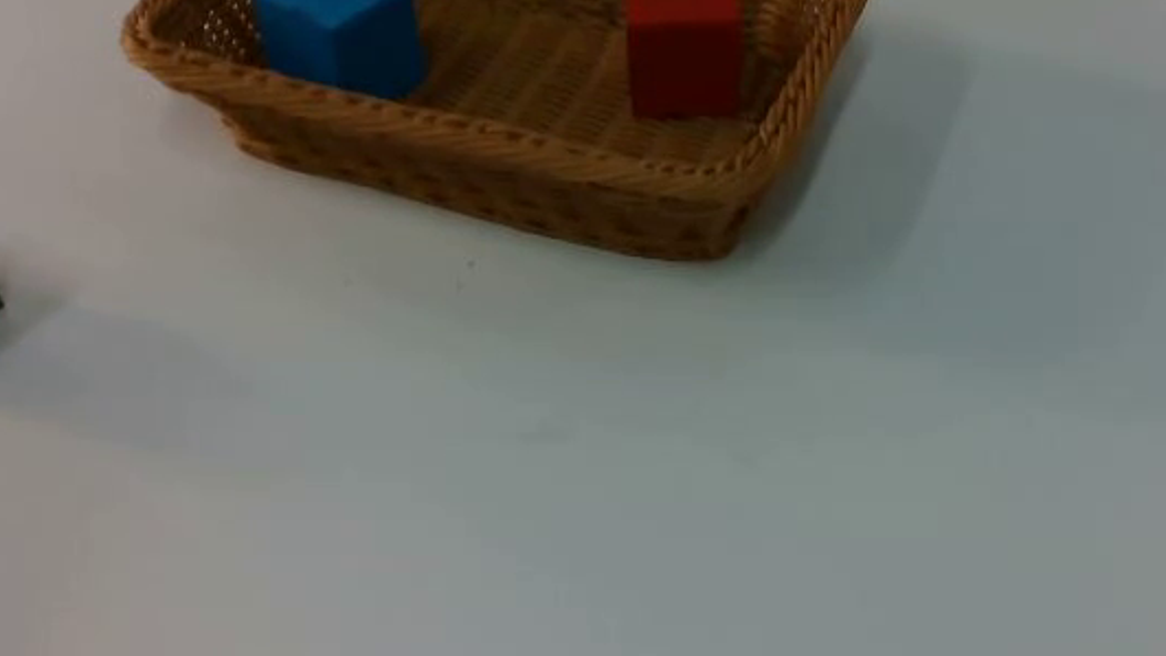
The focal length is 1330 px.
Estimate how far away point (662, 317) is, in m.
0.54
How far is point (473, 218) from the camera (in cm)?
58.1
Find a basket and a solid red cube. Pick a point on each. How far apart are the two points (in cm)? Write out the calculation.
Basket: pixel (519, 132), depth ≈ 51.7 cm
Solid red cube: pixel (684, 1), depth ≈ 57.7 cm
Difference across the image ≈ 9.4 cm
Depth difference = 57.7 - 51.7 = 6.0 cm
Straight-line distance = √(difference across the image² + depth difference²) = √(9.4² + 6.0²) = 11.2 cm
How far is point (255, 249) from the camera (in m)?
0.57
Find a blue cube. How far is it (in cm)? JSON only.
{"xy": [337, 23], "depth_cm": 56.9}
